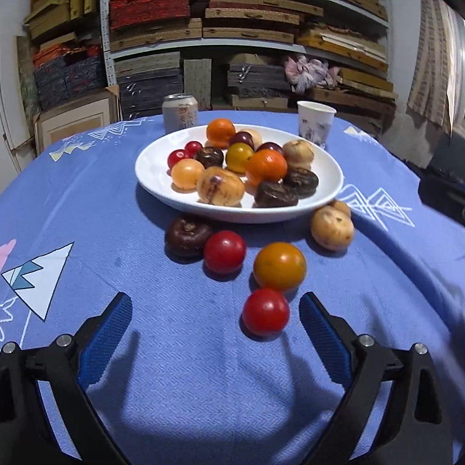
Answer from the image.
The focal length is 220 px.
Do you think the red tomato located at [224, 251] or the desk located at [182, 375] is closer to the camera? desk
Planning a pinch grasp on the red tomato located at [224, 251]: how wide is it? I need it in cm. 3.1
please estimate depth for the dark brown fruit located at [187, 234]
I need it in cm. 17.5
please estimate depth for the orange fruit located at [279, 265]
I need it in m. 0.139
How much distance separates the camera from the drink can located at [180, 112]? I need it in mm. 334
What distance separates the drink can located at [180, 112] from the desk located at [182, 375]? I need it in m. 0.372
